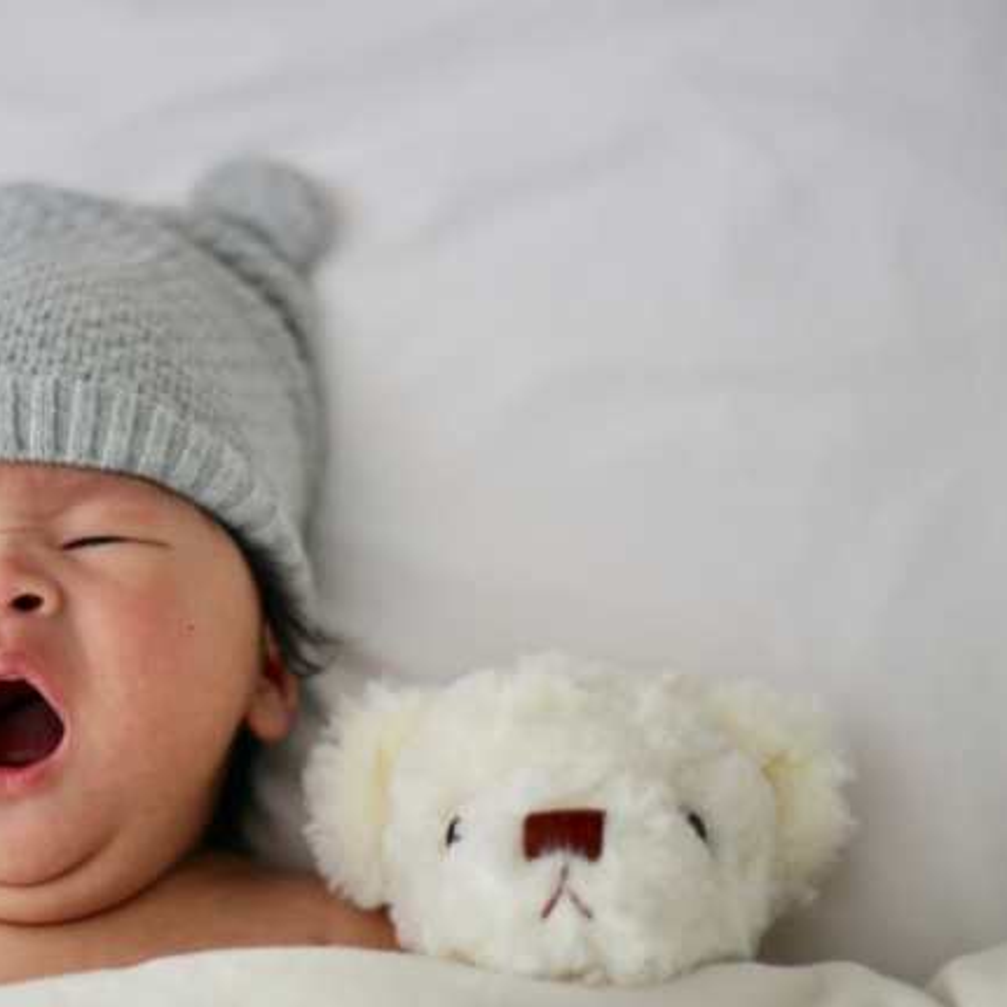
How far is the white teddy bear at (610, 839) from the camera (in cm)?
37.7
